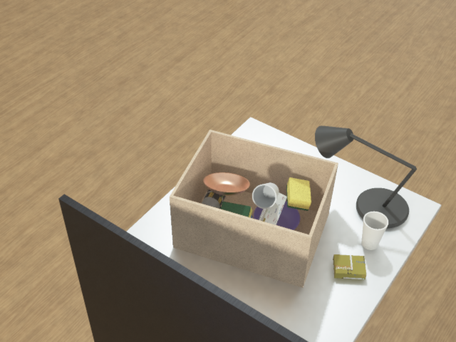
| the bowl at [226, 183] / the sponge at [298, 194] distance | 0.2 m. |
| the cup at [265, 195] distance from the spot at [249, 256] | 0.2 m. |
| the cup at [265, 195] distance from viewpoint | 1.9 m. |
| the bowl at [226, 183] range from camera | 1.9 m. |
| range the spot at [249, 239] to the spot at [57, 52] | 2.8 m. |
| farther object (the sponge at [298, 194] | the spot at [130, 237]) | The sponge at [298, 194]. |
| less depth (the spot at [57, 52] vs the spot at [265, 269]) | The spot at [265, 269]. |
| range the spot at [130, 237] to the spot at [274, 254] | 0.4 m. |
